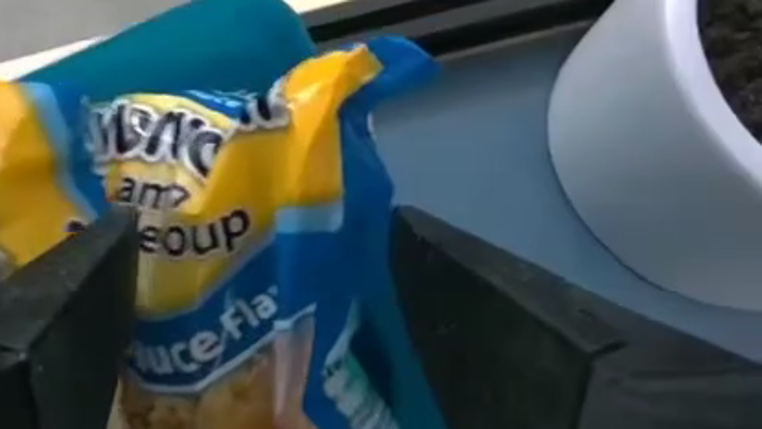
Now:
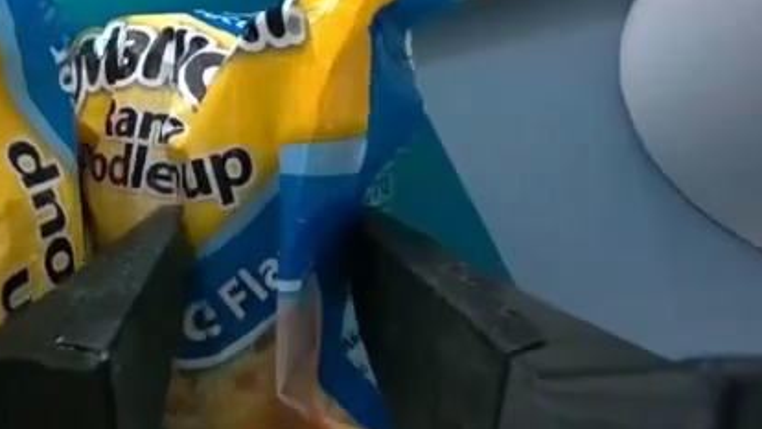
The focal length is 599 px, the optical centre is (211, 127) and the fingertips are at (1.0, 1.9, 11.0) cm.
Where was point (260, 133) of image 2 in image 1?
[256, 197]
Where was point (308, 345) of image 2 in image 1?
[297, 375]
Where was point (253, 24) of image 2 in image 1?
[244, 110]
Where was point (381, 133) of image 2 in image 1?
[354, 197]
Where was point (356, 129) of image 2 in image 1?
[333, 194]
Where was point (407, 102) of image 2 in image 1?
[373, 170]
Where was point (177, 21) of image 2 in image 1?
[175, 103]
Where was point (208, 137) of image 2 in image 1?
[217, 202]
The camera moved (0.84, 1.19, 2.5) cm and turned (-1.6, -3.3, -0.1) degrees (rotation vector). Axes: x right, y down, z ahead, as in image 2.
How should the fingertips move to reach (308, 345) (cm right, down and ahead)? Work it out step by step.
In image 1: (297, 375)
Lens distortion: small
With the camera's turn undone = (297, 375) rotated by (1.6, 3.3, 0.1) degrees = (331, 358)
Disparity in x = 331 - 308 = 23 px
Pixels from centre = 331 - 211 = 120 px
Depth = (focal length * move right - pixels from centre * move ahead) / disparity = (599 * 0.84 - 120 * 2.5) / 23 = (503.16 - 300) / 23 = 203.16 / 23 = 8.8 cm
Right of the camera = (x - centre x) * depth / focal length = (308 - 211) * 8.8 / 599 = 1.4 cm
Down from the camera = (y - centre y) * depth / focal length = (345 - 127) * 8.8 / 599 = 3.2 cm
Offset = (right, down, depth) - fingertips = (1.4, 3.2, 8.8) - (1.0, 1.9, 11.0) = (0.4, 1.3, -2.2) cm
Would closing now pinch that exact spot? yes
